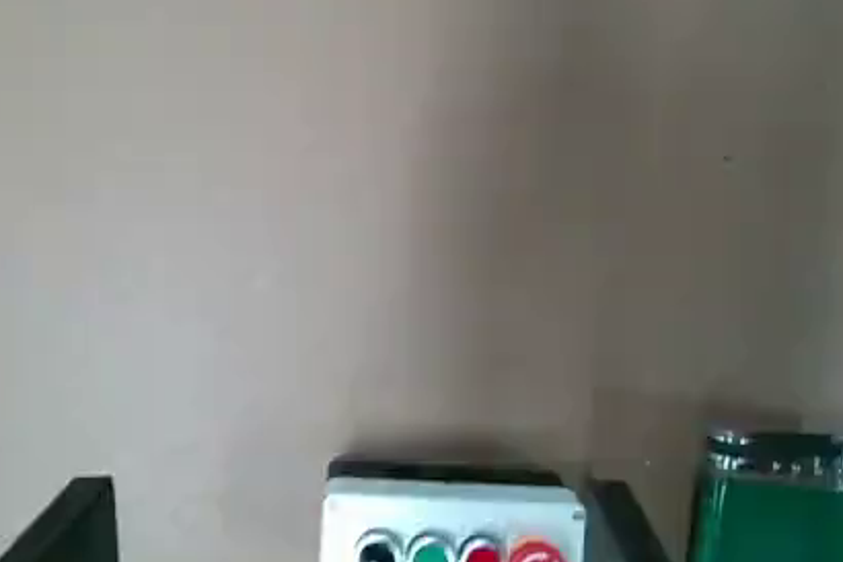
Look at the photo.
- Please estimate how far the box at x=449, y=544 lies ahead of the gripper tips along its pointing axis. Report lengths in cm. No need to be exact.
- about 33 centimetres
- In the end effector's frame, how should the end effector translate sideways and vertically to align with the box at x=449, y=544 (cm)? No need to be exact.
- right 4 centimetres, down 19 centimetres
